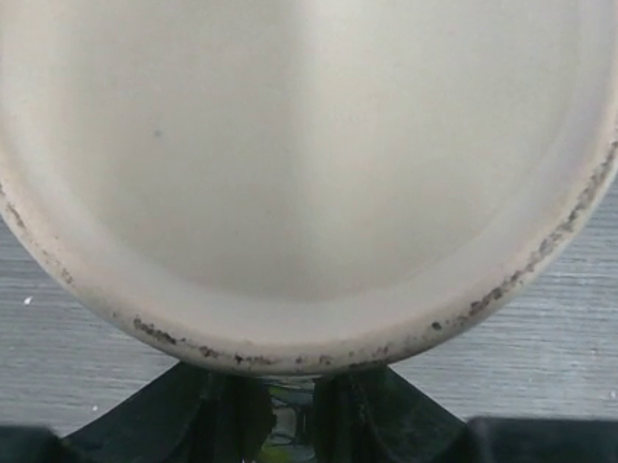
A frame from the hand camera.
Q: How far back from the lens is the spot at pixel <447, 16>? Tell me briefly.
A: Roughly 3.7 inches.
Q: How far back from the lens is the spot at pixel <31, 129>? Tell me briefly.
A: Roughly 3.7 inches.
Q: How far back from the lens is the spot at pixel <2, 159>? Tell me briefly.
A: Roughly 3.6 inches.
Q: How far back from the lens is the spot at pixel <238, 181>? Tell me briefly.
A: Roughly 3.8 inches.
Q: How far back from the lens is the spot at pixel <151, 162>? Tell me briefly.
A: Roughly 3.8 inches.
